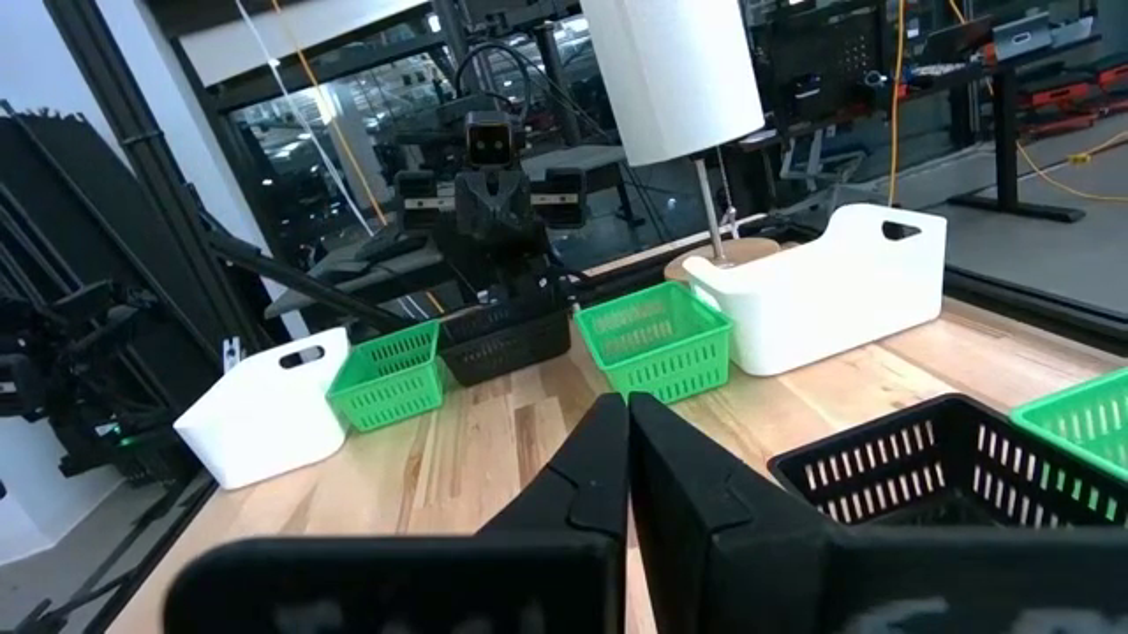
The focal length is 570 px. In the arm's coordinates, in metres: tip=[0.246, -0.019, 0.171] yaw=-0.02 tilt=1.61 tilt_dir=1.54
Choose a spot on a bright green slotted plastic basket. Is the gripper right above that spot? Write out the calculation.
Bright green slotted plastic basket: at (1079, 416)
Going straight down, the gripper lands: below the picture
Error right in the picture: about 0.211 m
Error up in the picture: about 0.156 m
Picture right, in the arm's axes = (cos(yaw), sin(yaw)) = (cos(-0.02), sin(-0.02)) = (1.000, -0.020)
Picture up, in the arm's axes = (-sin(yaw), cos(yaw)) = (0.020, 1.000)
Move = error right * picture right + error up * picture up = 0.211 * (1.000, -0.020) + 0.156 * (0.020, 1.000) = (0.214, 0.152) m
Goal = tip + move = (0.246, -0.019) + (0.214, 0.152) = (0.460, 0.133) m
Distance to move = sqrt(0.214^2 + 0.152^2) = 0.262 m
Lined up (within 0.02 m)? 0.262 >= 0.02, so no
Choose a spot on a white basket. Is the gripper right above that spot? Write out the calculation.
White basket: at (848, 289)
Going straight down, the gripper lands: below the picture
Error right in the picture: about 0.181 m
Error up in the picture: about 0.341 m
Picture right, in the arm's axes = (cos(yaw), sin(yaw)) = (cos(-0.02), sin(-0.02)) = (1.000, -0.020)
Picture up, in the arm's axes = (-sin(yaw), cos(yaw)) = (0.020, 1.000)
Move = error right * picture right + error up * picture up = 0.181 * (1.000, -0.020) + 0.341 * (0.020, 1.000) = (0.188, 0.337) m
Goal = tip + move = (0.246, -0.019) + (0.188, 0.337) = (0.434, 0.318) m
Distance to move = sqrt(0.188^2 + 0.337^2) = 0.386 m
Lined up (within 0.02 m)? 0.386 >= 0.02, so no
